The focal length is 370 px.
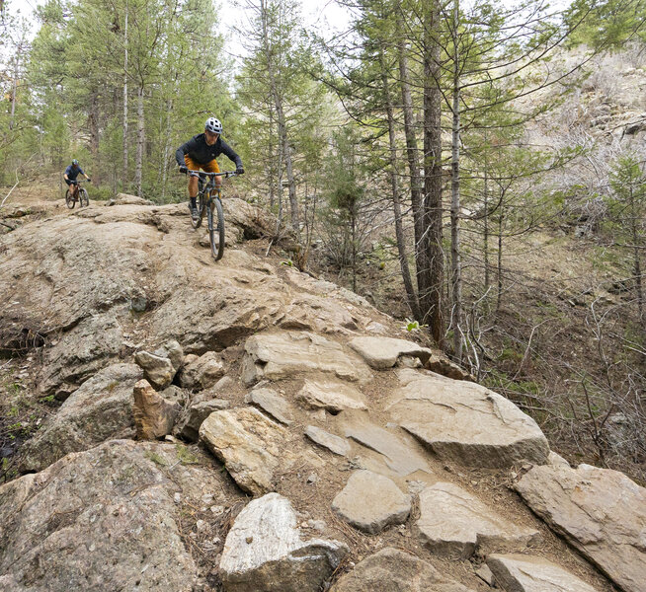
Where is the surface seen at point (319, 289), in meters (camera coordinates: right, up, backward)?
(-0.06, 0.11, -6.32)

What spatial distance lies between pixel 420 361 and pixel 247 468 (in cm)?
263

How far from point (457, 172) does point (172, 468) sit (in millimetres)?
5323

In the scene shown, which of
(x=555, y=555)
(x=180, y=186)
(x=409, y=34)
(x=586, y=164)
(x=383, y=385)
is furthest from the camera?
(x=180, y=186)

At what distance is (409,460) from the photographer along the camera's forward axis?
2.88 meters

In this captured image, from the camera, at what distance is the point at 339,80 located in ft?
30.6

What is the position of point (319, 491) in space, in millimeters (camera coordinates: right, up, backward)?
(-22, -1275, -2414)

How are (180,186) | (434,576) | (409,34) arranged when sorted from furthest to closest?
1. (180,186)
2. (409,34)
3. (434,576)

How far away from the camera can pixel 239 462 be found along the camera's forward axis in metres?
2.56

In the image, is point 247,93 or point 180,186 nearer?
point 247,93

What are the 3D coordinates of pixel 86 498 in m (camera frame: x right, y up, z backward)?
(-1.42, -1.22, -2.23)

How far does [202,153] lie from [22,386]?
14.0 feet

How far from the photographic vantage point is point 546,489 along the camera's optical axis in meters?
2.55

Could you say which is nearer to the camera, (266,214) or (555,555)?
(555,555)

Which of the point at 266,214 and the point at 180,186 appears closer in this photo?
the point at 266,214

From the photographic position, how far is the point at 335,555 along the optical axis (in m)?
1.91

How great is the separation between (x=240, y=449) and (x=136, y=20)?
1806cm

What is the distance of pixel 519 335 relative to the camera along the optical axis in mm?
8672

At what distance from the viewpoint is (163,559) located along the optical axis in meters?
1.91

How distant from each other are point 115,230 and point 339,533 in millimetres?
6424

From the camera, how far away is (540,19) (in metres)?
4.69

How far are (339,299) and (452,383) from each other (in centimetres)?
261

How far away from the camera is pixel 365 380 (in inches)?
156
